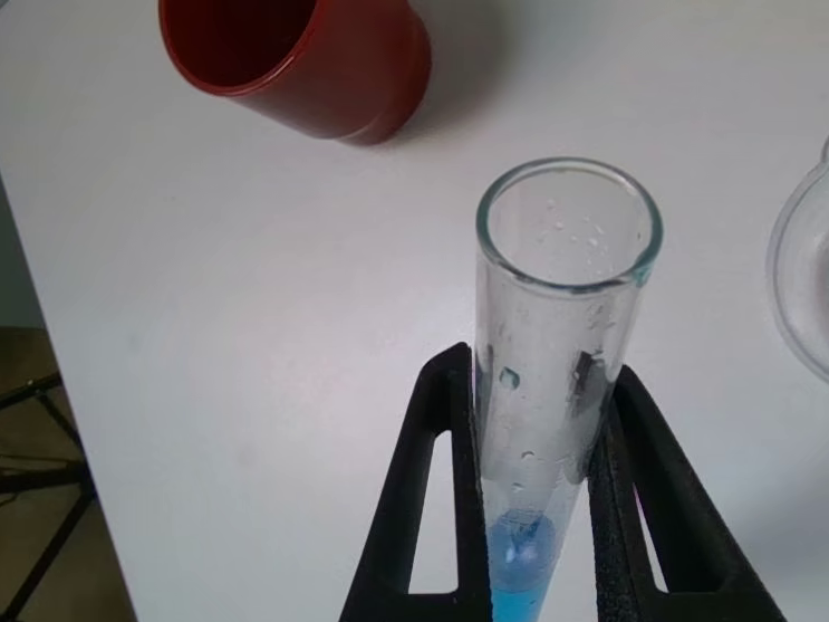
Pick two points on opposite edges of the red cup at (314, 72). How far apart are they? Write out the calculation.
True span ≈ 10.7 cm
Edges: (180, 72), (429, 72)
Span in pixels = 429 − 180 = 249 px
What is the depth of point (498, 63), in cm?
32.1
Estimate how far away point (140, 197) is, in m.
0.414
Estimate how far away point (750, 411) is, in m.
0.280
